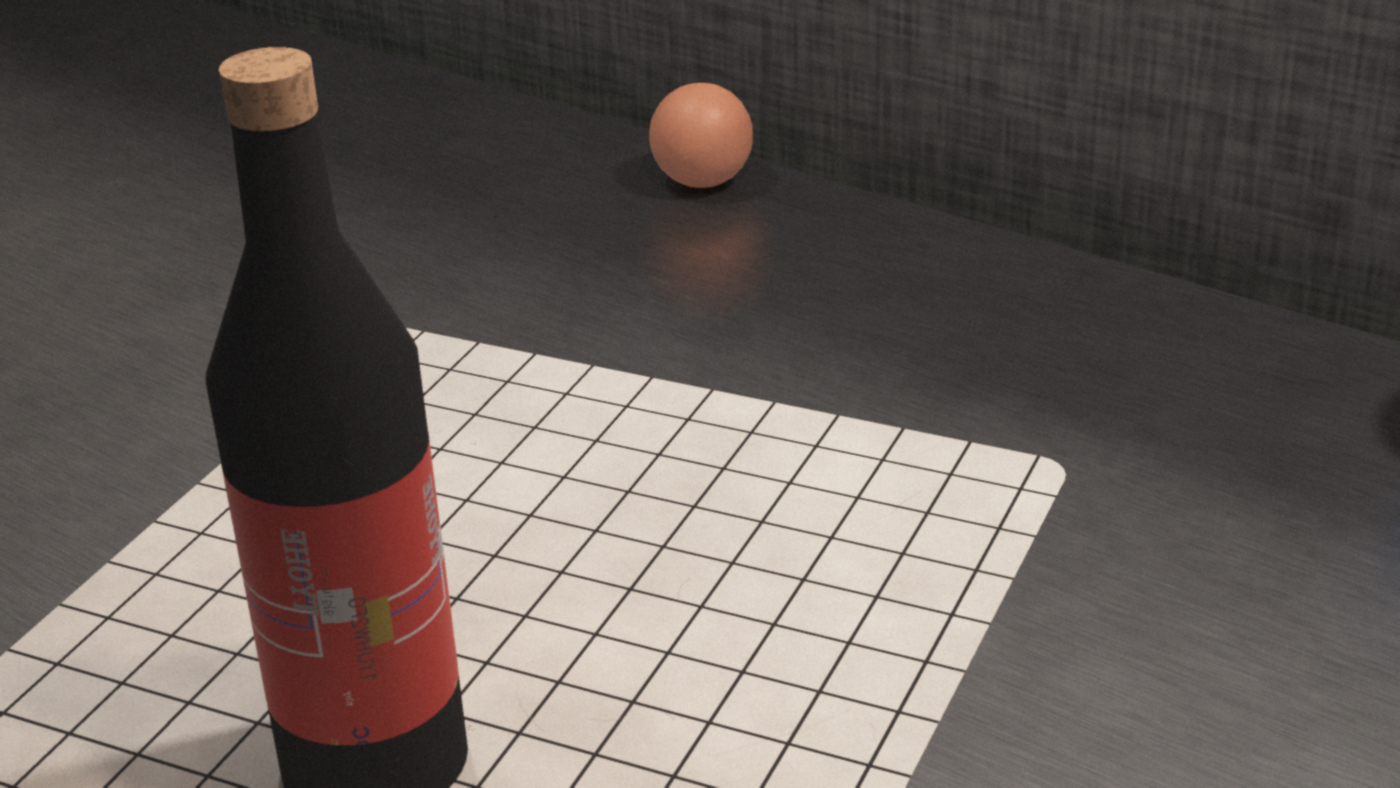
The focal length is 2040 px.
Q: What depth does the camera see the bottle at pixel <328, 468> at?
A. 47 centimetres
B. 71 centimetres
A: B. 71 centimetres
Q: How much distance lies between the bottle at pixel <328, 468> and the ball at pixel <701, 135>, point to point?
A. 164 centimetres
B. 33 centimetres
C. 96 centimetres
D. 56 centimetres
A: D. 56 centimetres
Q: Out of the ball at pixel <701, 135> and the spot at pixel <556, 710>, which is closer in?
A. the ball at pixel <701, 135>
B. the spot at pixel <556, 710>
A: B. the spot at pixel <556, 710>
